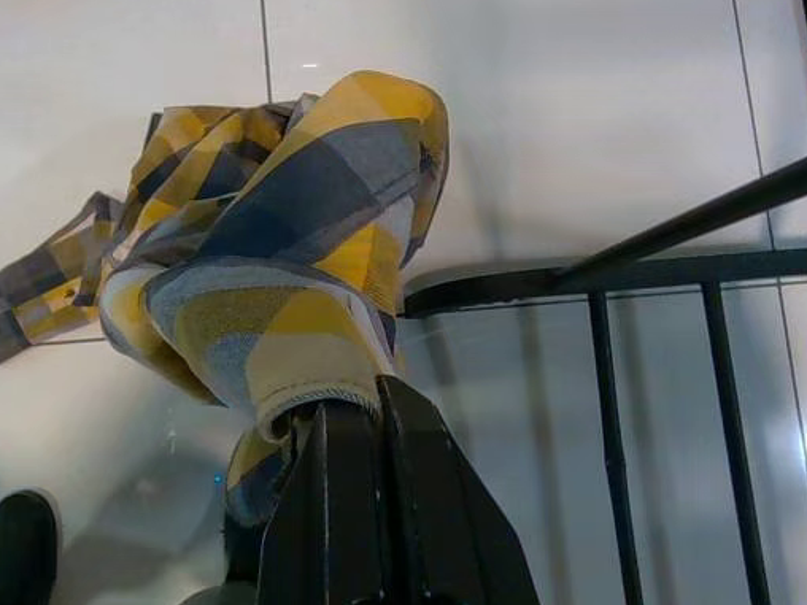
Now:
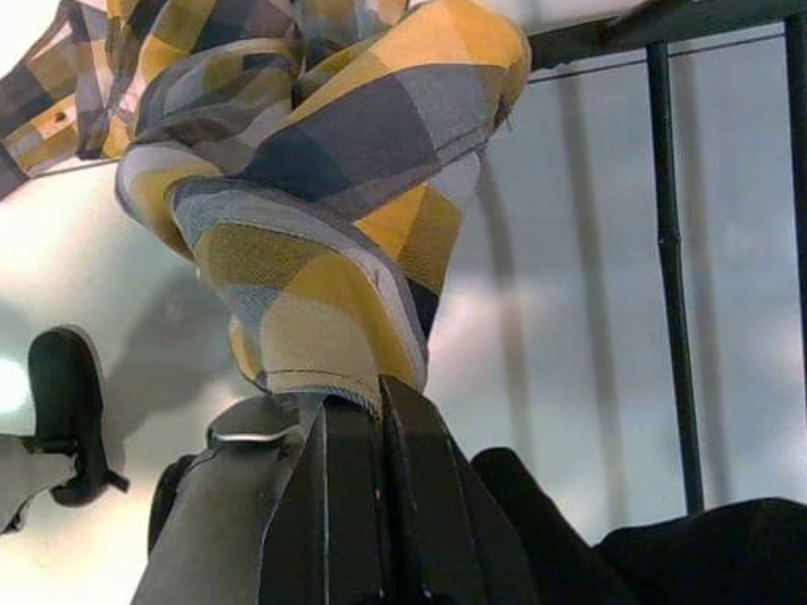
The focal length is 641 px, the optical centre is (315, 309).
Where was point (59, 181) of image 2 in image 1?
[61, 351]
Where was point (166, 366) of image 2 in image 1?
[127, 541]
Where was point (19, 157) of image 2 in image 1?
[26, 326]
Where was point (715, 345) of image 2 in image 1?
[669, 570]
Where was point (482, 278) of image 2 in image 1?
hidden
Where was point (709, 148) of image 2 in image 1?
[651, 380]
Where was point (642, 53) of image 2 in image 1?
[584, 296]
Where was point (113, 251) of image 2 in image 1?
[96, 422]
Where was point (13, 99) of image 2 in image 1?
[30, 275]
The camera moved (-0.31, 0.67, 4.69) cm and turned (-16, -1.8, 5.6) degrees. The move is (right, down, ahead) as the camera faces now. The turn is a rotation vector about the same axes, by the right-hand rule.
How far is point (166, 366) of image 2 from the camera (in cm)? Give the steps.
In image 1: (127, 541)
Lens distortion: small
Without the rotation = (127, 541) rotated by (16, 1.8, -5.6) degrees = (173, 367)
Parallax in x = 173 − 166 = 7 px, too small to triangulate
Estimated depth ≈ 67.0 cm
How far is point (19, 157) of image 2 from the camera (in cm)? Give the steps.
In image 1: (26, 326)
Lens distortion: small
Without the rotation = (26, 326) rotated by (16, 1.8, -5.6) degrees = (37, 173)
Parallax in x = 37 − 19 = 18 px
Pixels from centre = 37 − 315 = -278 px
Depth = (focal length × move right − pixels from centre × move ahead) / parallax = (641 × (-0.31) − (-278) × 4.69) / 18 = (-198.71 − (-1303.82)) / 18 = 1105.11 / 18 = 61.4 cm
